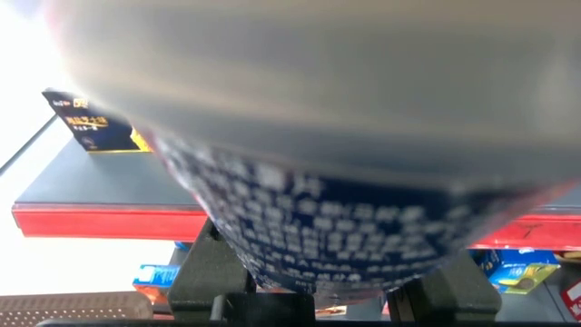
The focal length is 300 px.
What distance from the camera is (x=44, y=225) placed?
383 mm

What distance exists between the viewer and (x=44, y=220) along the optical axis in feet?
1.242

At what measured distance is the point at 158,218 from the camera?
1.213 ft

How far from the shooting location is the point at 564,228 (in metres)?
0.314

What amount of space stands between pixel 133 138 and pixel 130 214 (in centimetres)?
11.0

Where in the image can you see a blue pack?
(317, 209)

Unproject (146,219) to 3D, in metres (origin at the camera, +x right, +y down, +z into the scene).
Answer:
(-0.180, 0.066, 0.371)

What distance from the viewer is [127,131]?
40.3 cm

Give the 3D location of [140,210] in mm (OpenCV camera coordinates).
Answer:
(-187, 55, 369)

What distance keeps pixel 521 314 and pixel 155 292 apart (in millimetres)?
784

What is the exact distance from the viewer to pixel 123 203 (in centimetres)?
37.6

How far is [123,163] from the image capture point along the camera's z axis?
1.378ft

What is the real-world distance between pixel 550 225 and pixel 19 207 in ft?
2.060

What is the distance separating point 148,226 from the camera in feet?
1.229
